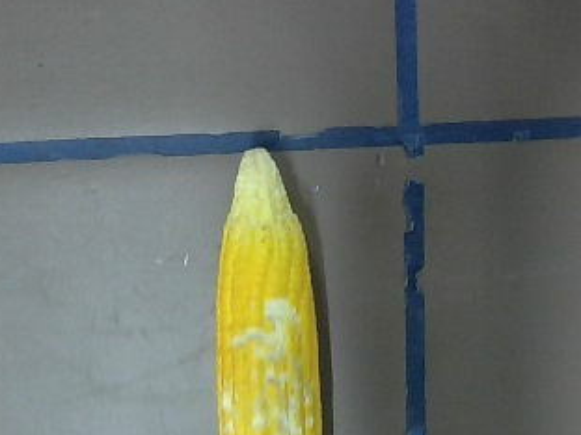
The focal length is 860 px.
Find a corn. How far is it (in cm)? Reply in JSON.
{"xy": [267, 329], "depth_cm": 39.4}
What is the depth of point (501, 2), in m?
0.399
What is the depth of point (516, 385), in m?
0.449
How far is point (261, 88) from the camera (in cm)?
40.9
